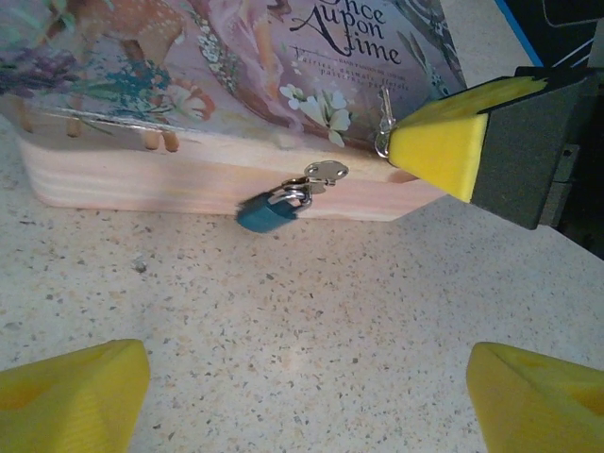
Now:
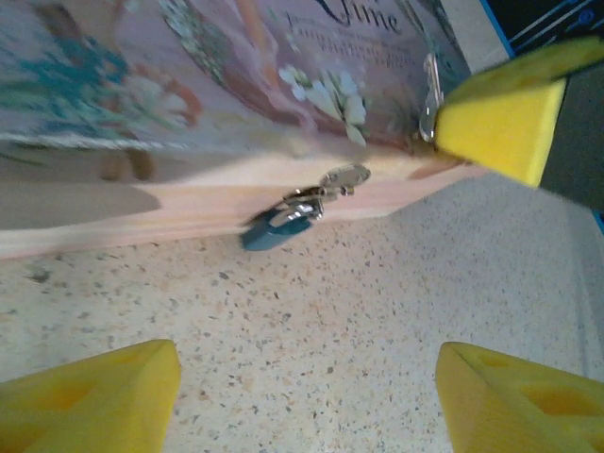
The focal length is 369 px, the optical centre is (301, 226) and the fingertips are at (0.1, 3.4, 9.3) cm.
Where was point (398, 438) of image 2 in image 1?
[415, 426]
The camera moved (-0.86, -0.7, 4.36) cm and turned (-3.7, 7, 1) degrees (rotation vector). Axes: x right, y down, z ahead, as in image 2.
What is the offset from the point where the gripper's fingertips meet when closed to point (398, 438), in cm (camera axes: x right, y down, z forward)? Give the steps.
Same point in image 1: (415, 426)
Lens distortion: small
Corrected for the turn = (415, 426) rotated by (3.7, -7, -1) degrees = (367, 389)
Disparity in y = 389 − 438 = -49 px
Pixels from centre = 389 − 226 = 163 px
Depth = (focal length × move down − pixels from centre × move ahead) / disparity = (369 × (-0.7) − 163 × 4.36) / (-49) = (-258.3 − 710.68) / (-49) = -968.98 / (-49) = 19.8 cm
Right of the camera ≈ 5.3 cm
Down from the camera ≈ 11.5 cm
Offset = (right, down, depth) − fingertips = (5.3, 11.5, 19.8) − (0.1, 3.4, 9.3) = (5.2, 8.1, 10.5) cm
Between the fingers? no
